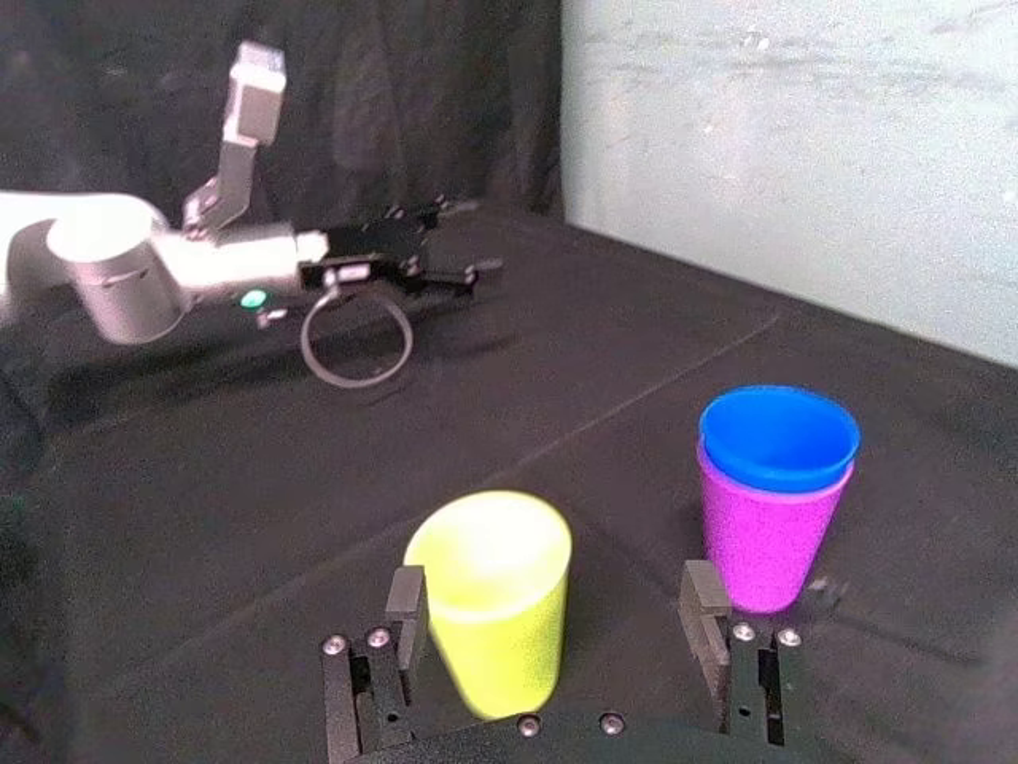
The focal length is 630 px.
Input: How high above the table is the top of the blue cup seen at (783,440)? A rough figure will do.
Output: 93 mm.
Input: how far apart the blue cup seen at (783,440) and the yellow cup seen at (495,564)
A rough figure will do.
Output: 152 mm.
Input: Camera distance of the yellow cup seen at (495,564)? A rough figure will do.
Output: 273 mm.
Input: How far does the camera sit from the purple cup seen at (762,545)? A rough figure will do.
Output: 269 mm.
